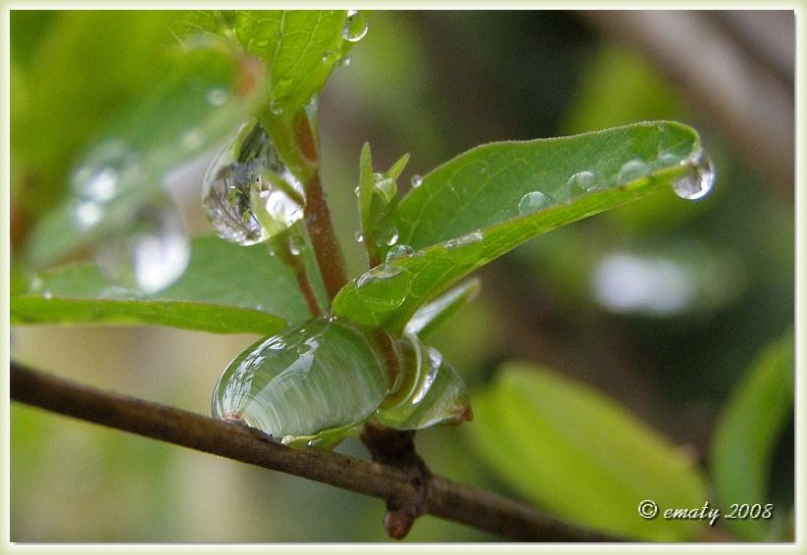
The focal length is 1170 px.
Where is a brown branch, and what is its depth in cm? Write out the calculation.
Pixel: (289, 460)
Edge pixels: (10, 381), (618, 538)
Span in pixels = √((618 - 10)² + (538 - 381)²) = 628 px
Real span ≈ 2.5 cm
Distance = focal length × real span / span in pixels = 1170 × 2.5 / 628 = 4.7 cm
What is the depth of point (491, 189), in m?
0.053
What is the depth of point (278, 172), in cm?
5.3
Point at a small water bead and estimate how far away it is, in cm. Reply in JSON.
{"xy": [251, 189], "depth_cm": 5.3}
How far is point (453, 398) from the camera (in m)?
0.053
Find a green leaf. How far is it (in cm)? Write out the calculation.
Pixel: (513, 207)
Edge pixels: (333, 304), (689, 127)
Span in pixels = √((689 - 333)² + (304 - 127)²) = 398 px
Real span ≈ 1.7 cm
Distance = focal length × real span / span in pixels = 1170 × 1.7 / 398 = 5.0 cm
